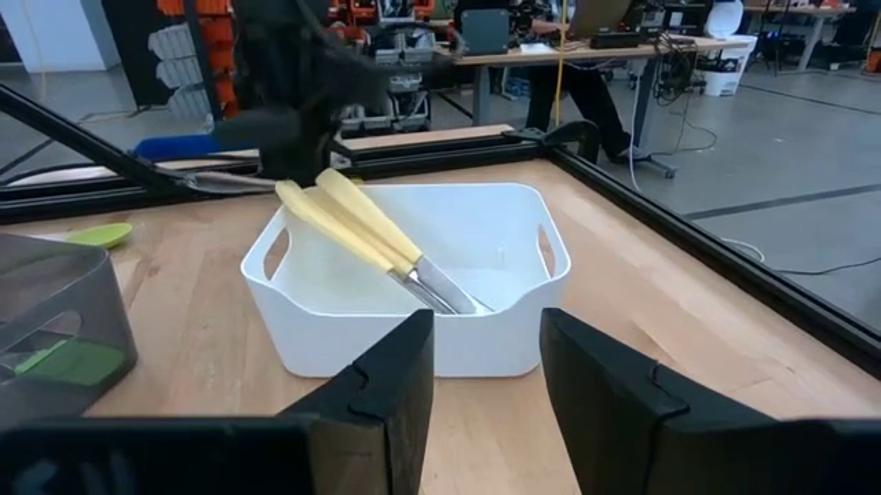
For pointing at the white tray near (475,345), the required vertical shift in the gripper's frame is down.
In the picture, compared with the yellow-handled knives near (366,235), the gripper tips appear lower.
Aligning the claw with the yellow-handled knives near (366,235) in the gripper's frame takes 7 cm to the left and 5 cm down.
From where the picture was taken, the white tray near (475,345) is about 27 cm away.
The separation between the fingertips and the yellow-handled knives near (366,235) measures 23 cm.
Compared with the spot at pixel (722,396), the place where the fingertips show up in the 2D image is higher.
